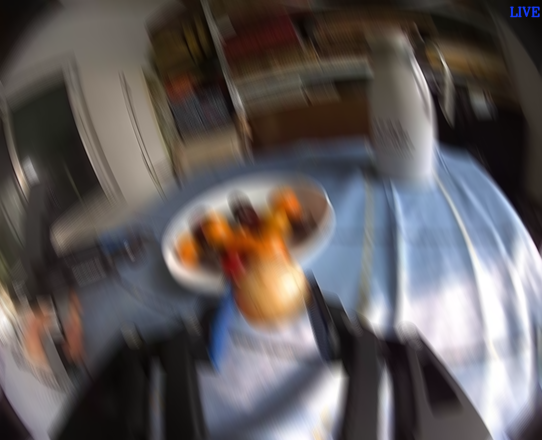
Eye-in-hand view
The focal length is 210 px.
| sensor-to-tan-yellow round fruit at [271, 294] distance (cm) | 10.2 |
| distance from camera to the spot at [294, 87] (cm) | 100.3 |
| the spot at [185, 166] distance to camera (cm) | 141.3 |
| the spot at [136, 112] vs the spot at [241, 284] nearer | spot at [241, 284] |
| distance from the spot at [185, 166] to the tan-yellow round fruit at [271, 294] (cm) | 154.9 |
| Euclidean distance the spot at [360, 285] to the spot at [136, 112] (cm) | 164.7 |
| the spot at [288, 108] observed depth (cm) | 105.1 |
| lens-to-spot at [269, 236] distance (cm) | 23.2 |
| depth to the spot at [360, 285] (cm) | 20.4 |
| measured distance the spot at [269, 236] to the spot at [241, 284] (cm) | 12.5 |
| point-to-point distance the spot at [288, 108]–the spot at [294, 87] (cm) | 14.9 |
